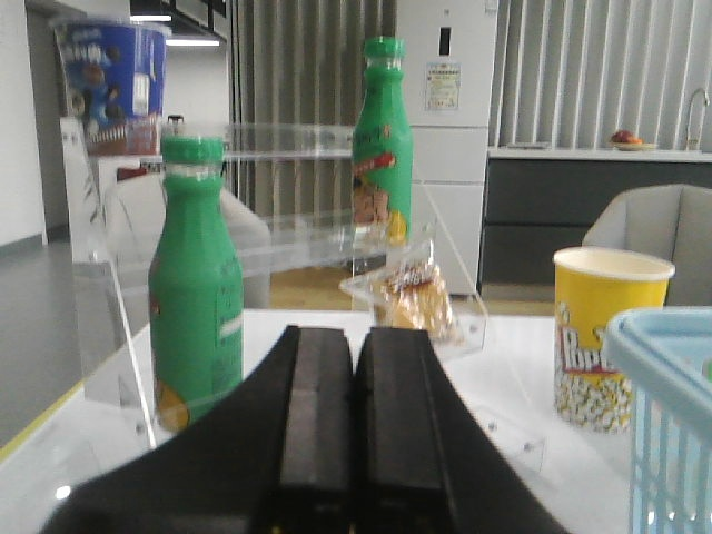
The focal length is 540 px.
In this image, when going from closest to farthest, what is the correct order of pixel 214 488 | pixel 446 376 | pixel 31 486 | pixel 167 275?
pixel 214 488 < pixel 446 376 < pixel 167 275 < pixel 31 486

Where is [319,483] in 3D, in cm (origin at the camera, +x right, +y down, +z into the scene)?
(-0.5, 3.1, 7.0)

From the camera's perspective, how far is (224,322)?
393 mm

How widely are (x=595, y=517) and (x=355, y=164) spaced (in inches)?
15.44

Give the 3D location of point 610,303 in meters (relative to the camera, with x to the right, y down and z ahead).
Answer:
(0.259, 0.062, 0.561)

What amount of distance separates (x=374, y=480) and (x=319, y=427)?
14 millimetres

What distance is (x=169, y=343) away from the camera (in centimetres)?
38.7

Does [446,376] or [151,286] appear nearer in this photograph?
[446,376]

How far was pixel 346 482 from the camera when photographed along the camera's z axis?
0.07m

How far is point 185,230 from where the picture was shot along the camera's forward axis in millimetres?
380

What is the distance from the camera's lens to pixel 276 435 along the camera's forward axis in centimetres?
7.7

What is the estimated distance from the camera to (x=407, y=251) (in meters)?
0.59

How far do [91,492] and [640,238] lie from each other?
6.088ft

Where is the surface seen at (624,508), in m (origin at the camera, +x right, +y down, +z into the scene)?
(0.234, 0.233, 0.480)

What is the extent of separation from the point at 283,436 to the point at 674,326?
1.364 ft

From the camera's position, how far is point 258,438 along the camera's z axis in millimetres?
75

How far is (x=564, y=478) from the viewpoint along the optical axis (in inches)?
20.50

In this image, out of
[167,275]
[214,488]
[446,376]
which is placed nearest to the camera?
[214,488]

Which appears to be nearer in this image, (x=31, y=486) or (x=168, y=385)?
(x=168, y=385)

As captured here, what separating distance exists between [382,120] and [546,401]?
39.6cm

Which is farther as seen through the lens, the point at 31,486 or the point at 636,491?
the point at 31,486

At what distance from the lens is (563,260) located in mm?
612
